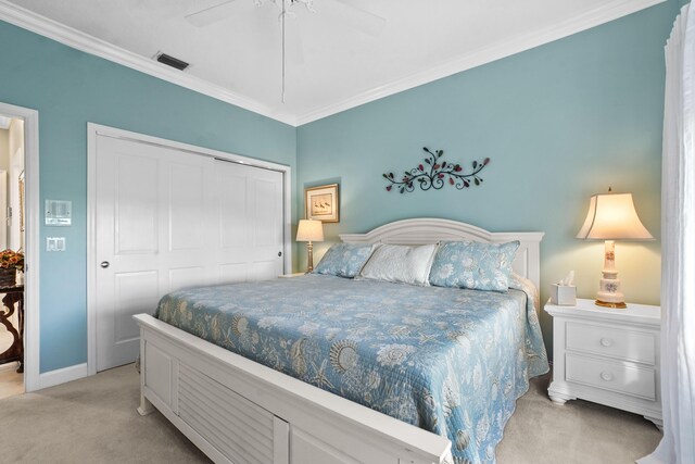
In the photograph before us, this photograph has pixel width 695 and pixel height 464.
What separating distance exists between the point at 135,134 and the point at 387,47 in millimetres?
2369

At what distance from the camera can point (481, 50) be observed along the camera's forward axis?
2898 millimetres

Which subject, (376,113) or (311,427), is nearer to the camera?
(311,427)

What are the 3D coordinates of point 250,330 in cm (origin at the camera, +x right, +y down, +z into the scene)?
(-45, 46, 153)

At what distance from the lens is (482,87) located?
2.96 m

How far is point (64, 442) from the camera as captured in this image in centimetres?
182

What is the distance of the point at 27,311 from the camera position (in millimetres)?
2404

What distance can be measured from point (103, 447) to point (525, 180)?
3.35 meters

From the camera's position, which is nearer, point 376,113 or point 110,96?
point 110,96

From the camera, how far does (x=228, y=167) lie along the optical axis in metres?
3.74

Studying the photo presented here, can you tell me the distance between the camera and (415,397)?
1.01 m

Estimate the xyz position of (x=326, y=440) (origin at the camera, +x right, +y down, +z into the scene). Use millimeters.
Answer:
(-71, 697, 1101)

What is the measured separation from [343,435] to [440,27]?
2.82 m

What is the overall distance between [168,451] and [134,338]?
5.28 ft

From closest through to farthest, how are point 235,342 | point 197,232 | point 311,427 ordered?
point 311,427 → point 235,342 → point 197,232

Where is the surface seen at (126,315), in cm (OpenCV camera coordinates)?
(-197, 75, 294)

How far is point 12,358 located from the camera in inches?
112

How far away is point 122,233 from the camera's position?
2.91 m

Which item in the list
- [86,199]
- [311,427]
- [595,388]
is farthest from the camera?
[86,199]

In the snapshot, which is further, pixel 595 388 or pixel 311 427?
pixel 595 388

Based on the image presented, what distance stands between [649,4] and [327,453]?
131 inches

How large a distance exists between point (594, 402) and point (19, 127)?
6322 mm

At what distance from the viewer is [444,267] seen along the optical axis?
8.18 ft
